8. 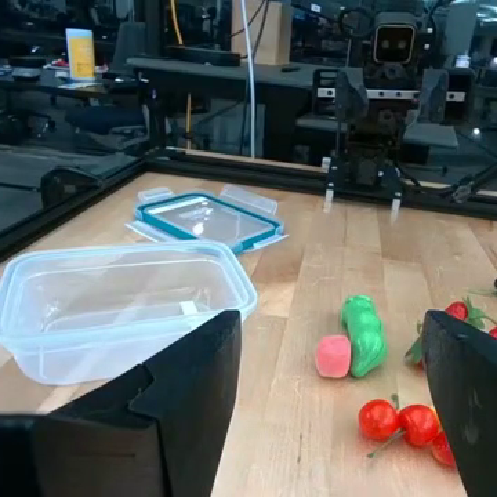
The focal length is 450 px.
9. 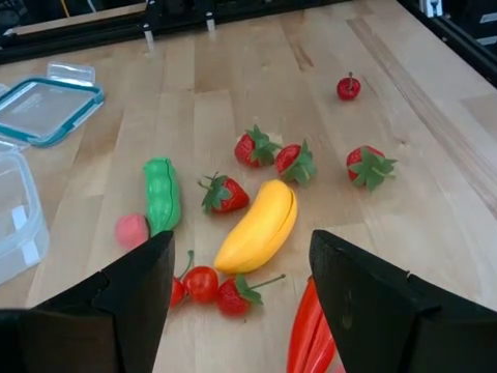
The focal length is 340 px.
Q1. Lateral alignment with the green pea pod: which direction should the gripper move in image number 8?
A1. right

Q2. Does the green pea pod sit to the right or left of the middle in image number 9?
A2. left

